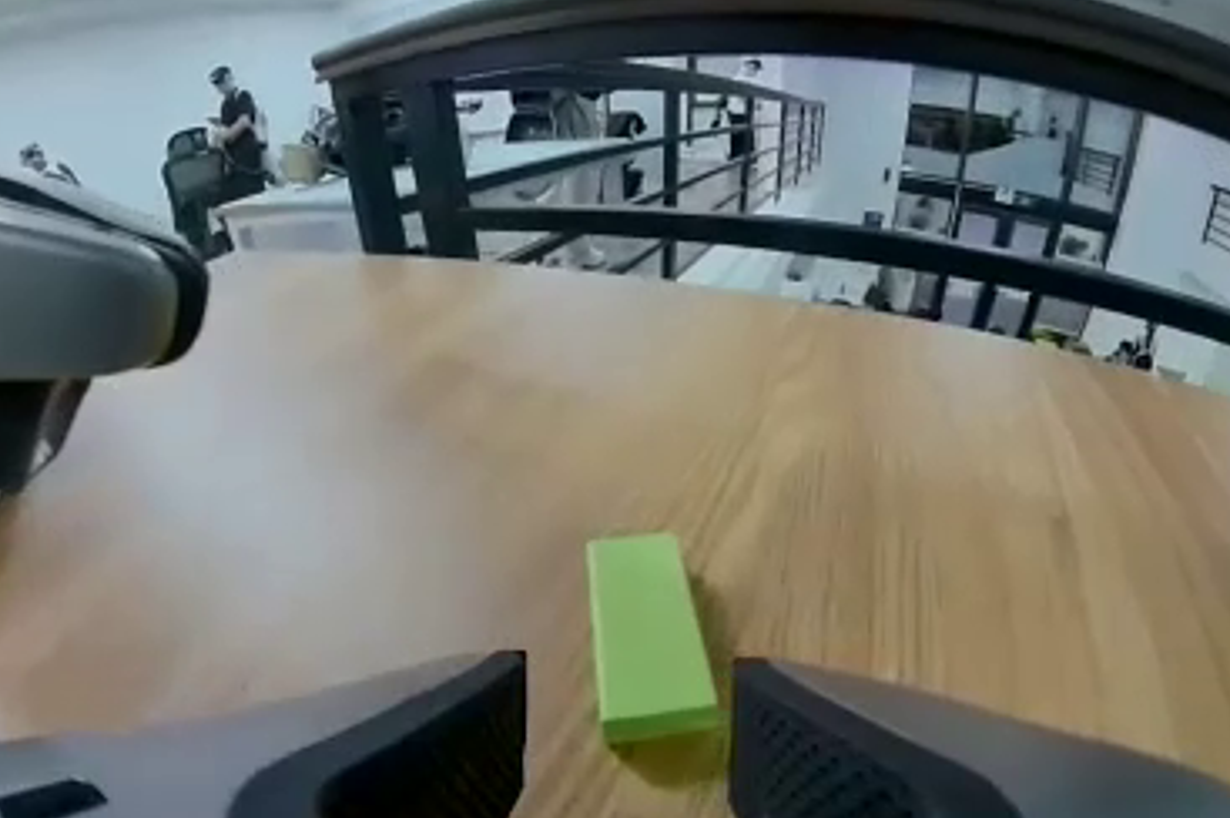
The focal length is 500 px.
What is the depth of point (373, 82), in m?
0.54
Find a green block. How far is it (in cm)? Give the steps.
Location: (648, 631)
Edge pixels: (594, 644), (700, 626)
Size in the image = √((700 − 594)² + (644 − 626)²) = 108 px
Real size ≈ 2.9 cm
Distance from the camera = focal length × real size ÷ size in the image = 500 × 2.9 ÷ 108 = 13.4 cm
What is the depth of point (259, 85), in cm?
398.0
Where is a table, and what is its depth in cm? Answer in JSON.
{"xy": [1013, 517], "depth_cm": 17.8}
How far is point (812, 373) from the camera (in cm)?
27.7
